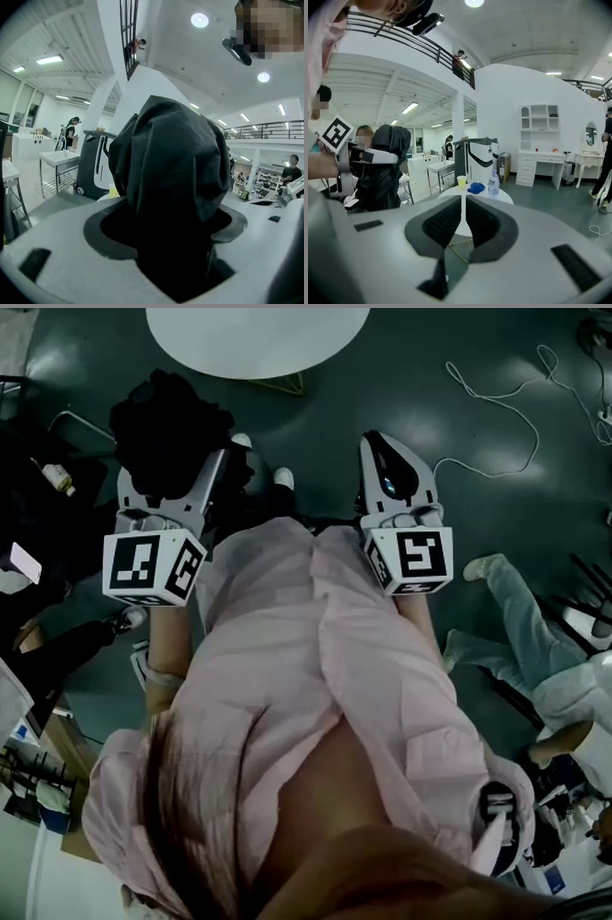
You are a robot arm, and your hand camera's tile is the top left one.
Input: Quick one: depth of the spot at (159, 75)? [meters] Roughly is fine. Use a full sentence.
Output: The spot at (159, 75) lies at roughly 2.60 meters from the camera.
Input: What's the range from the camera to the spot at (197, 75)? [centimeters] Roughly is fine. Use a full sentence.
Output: The spot at (197, 75) is at a depth of 384 centimeters.
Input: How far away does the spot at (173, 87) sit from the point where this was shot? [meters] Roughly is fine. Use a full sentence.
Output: The camera is separated from the spot at (173, 87) by 2.67 meters.
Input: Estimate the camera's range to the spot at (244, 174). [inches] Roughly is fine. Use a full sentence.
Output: The spot at (244, 174) appears at a camera distance of 165 inches.
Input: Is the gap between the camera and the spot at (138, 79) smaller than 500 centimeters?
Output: yep
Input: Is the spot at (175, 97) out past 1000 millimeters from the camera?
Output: yep
